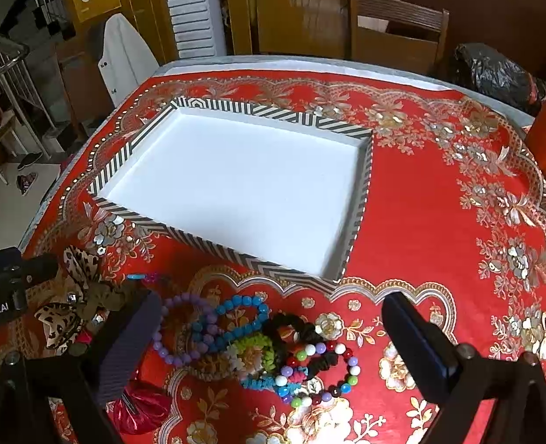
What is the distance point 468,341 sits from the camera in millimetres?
204

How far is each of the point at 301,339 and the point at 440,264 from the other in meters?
0.176

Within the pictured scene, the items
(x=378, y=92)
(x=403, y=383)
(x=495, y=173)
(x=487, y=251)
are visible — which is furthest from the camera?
(x=378, y=92)

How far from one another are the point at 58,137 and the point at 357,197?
2.350 meters

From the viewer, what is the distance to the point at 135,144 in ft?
1.172

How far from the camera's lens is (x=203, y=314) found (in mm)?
226

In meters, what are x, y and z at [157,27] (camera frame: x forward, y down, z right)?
(0.884, -0.863, -0.512)

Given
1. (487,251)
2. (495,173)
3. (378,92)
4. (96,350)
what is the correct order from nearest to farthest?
(96,350)
(487,251)
(495,173)
(378,92)

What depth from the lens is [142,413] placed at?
0.582ft

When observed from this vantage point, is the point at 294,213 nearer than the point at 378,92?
Yes

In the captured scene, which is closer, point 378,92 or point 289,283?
point 289,283

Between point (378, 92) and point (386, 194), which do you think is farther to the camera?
point (378, 92)

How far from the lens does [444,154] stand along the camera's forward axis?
359mm

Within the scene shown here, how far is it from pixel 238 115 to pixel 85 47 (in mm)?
902

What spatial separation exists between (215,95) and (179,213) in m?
0.283

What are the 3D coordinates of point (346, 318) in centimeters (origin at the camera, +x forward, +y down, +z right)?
(23.4, 9.1, 6.9)

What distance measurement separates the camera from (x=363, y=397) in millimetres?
190

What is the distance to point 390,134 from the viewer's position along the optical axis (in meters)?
0.386

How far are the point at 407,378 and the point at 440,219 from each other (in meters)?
0.196

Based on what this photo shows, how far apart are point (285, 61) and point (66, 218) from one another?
0.561m

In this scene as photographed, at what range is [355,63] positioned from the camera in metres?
0.555

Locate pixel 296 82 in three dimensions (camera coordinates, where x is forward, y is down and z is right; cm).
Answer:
(48.6, -27.9, 4.8)

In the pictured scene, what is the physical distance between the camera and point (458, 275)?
0.248 meters
